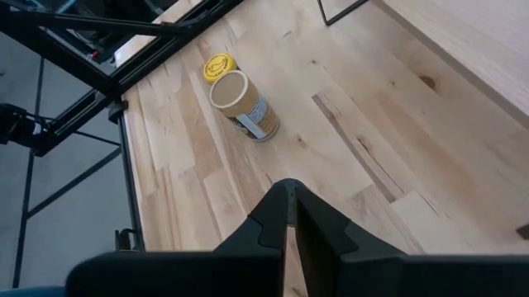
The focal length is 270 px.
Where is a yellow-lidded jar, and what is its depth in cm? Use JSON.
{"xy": [221, 64], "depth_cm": 37.2}
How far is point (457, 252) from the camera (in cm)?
27.6
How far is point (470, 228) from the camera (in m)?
0.278
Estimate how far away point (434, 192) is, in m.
0.304
